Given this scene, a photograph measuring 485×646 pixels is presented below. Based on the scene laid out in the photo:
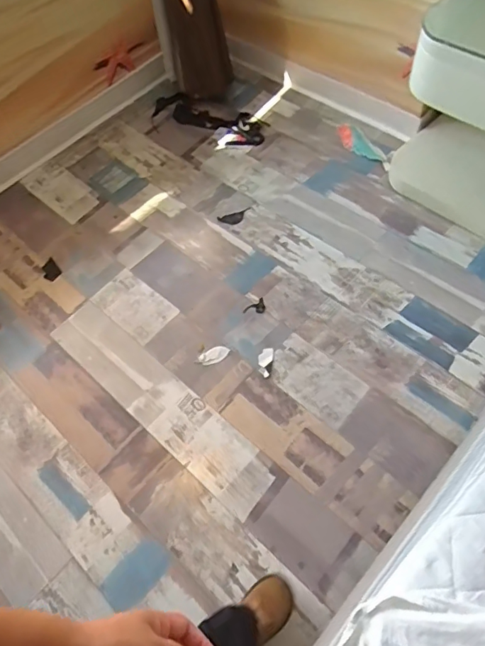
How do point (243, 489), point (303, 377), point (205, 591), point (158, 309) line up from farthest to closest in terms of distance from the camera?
point (158, 309)
point (303, 377)
point (243, 489)
point (205, 591)

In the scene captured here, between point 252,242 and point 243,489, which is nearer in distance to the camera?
point 243,489

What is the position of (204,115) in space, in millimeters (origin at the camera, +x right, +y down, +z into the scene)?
(-145, -791, 1801)

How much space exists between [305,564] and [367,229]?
3.262 ft

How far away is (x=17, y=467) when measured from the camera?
4.006ft

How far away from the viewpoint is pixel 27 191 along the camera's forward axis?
167.1cm

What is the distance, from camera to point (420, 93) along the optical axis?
1320 millimetres

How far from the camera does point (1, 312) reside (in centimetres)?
145.3

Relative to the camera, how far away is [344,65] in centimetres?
165.7

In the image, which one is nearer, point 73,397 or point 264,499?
point 264,499

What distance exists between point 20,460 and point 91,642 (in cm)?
97.3

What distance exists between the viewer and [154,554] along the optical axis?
1.111 meters

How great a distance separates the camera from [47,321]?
4.696ft

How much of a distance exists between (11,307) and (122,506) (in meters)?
0.721

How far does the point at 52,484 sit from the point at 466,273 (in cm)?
127.9

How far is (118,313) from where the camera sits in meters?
1.448

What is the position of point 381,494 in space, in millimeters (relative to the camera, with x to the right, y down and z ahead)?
(332, 410, 1132)

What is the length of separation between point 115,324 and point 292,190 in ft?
2.463

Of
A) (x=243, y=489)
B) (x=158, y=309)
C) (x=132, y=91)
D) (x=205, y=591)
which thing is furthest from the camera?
(x=132, y=91)

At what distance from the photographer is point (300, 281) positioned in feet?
4.747

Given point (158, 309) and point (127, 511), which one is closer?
point (127, 511)

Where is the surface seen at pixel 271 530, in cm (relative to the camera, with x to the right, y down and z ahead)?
(7.0, 49.2, 112.0)

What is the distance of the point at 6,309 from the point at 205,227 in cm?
67.9
